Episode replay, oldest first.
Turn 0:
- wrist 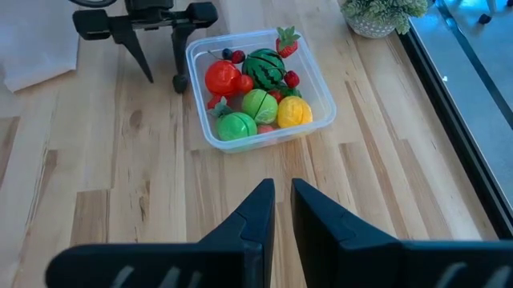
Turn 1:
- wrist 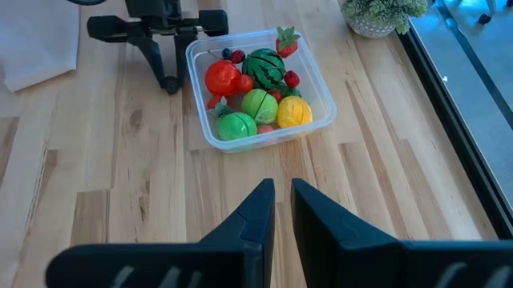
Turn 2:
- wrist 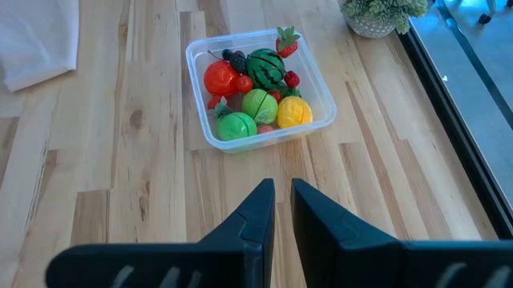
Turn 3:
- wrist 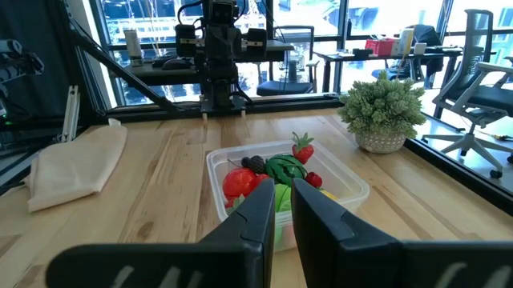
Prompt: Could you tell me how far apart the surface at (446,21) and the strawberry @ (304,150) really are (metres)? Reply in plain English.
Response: About 3.955m.

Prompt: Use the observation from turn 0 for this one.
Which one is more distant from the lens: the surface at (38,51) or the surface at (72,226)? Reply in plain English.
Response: The surface at (38,51) is deeper.

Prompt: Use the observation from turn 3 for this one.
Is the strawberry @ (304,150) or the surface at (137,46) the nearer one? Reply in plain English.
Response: The closer one is the strawberry @ (304,150).

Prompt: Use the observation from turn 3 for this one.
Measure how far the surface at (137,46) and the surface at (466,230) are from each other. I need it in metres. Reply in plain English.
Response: approx 1.313m

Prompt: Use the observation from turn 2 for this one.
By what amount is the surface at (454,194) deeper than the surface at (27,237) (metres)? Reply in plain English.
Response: Close to 0.072m.

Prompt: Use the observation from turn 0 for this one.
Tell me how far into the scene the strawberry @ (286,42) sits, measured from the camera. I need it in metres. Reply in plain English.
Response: It's about 0.387m away.

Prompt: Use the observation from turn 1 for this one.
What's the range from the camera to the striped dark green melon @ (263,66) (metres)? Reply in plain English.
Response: 0.378m or so.

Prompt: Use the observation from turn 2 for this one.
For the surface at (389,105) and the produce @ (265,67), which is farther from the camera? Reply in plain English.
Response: The surface at (389,105), by depth.

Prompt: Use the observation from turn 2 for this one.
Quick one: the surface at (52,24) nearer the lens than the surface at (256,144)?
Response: No

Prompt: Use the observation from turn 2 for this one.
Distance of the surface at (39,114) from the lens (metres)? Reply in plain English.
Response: I'd estimate 0.386m.

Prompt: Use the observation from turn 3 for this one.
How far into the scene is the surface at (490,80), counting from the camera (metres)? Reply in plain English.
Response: The camera is 2.118m from the surface at (490,80).

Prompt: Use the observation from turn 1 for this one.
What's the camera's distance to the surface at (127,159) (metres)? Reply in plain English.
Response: Close to 0.366m.

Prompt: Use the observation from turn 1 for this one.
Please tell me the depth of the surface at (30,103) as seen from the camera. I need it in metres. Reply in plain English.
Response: Around 0.393m.

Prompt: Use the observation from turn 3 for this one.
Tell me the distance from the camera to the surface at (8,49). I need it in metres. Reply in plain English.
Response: Close to 0.752m.

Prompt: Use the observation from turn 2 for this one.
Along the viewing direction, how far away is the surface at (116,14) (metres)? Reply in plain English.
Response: Estimated at 0.495m.

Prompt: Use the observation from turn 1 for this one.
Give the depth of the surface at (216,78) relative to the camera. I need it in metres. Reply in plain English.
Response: Looks like 0.386m.

